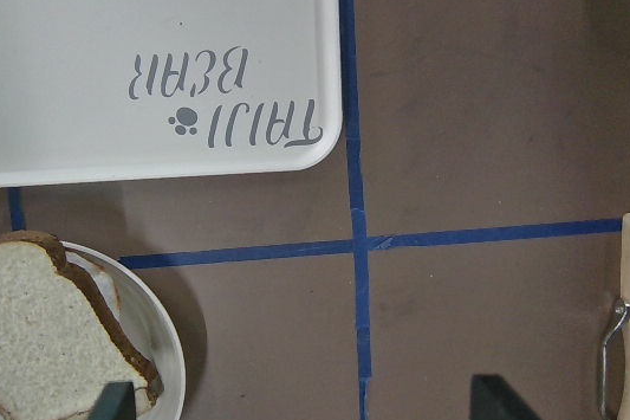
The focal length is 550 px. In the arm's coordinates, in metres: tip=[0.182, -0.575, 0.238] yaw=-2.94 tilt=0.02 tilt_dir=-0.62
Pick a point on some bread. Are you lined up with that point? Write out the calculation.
Bread: pixel (37, 333)
Spot straight below the gripper: (282, 247)
Error right in the image: about -0.167 m
Error up in the image: about -0.050 m
Image right, in the arm's axes = (cos(yaw), sin(yaw)) = (cos(-2.94), sin(-2.94)) = (-0.980, -0.200)
Image up, in the arm's axes = (-sin(yaw), cos(yaw)) = (0.200, -0.980)
Move = error right * image right + error up * image up = -0.167 * (-0.980, -0.200) + (-0.050) * (0.200, -0.980) = (0.154, 0.082) m
Goal = tip + move = (0.182, -0.575) + (0.154, 0.082) = (0.336, -0.493) m
Distance to move = sqrt(0.154^2 + 0.082^2) = 0.174 m
Lined up (within 0.02 m)? 0.174 >= 0.02, so no
